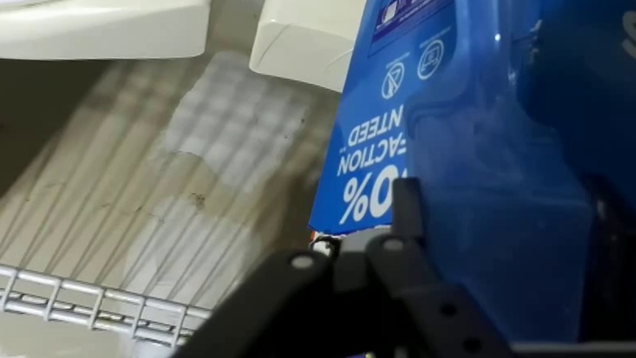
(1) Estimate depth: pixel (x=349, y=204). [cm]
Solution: 28.0 centimetres
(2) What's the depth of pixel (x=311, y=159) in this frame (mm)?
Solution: 746 millimetres
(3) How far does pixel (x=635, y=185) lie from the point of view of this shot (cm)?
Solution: 20.8 centimetres
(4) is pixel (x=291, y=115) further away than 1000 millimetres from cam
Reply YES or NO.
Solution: NO
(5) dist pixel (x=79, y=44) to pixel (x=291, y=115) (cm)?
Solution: 32.8 centimetres
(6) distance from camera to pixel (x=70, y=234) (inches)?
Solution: 27.3 inches
